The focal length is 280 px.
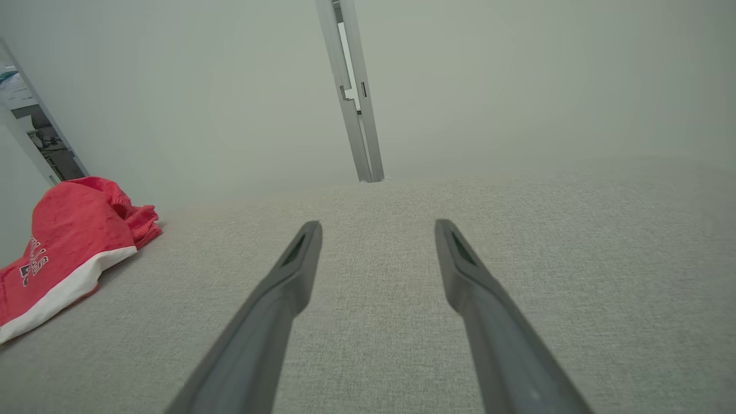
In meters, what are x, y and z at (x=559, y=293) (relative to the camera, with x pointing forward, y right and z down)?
(0.226, 0.154, 0.070)

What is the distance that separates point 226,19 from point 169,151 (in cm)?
44.4

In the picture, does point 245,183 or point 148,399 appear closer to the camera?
point 148,399

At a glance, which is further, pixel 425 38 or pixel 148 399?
pixel 425 38

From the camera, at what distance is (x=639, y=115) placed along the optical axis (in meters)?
0.623

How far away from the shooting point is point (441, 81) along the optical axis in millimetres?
659

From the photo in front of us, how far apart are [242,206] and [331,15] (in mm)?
472

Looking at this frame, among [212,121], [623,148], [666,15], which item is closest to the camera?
[666,15]

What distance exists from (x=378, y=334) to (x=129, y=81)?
3.247 ft

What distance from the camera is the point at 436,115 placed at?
698 mm

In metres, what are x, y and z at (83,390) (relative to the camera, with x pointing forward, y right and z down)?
(0.241, -0.256, 0.166)

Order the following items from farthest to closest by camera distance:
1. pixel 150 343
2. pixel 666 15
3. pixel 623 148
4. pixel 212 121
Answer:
1. pixel 212 121
2. pixel 623 148
3. pixel 666 15
4. pixel 150 343

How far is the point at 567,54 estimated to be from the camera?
0.591 m

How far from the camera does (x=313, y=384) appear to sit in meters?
0.205

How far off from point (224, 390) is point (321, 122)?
2.475 ft

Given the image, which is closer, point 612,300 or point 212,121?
point 612,300

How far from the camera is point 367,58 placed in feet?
2.174

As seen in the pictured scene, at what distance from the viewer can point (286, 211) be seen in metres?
0.444

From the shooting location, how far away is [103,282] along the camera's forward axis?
37.7cm

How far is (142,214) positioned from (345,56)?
0.532m

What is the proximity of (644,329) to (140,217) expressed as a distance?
633 mm

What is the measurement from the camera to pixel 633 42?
1.838ft

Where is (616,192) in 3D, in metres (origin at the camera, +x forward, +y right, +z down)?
(0.329, 0.294, -0.017)
